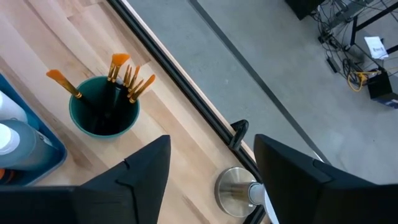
Question: Is the metal stand located at (x=237, y=191) positioned to the left or right of the gripper in this frame?
A: right
B: left
Answer: A

Question: How far must I push the gripper forward so the fingertips line up with the metal stand located at (x=237, y=191)?
A: 0.221 metres
B: 0.372 metres
Answer: A

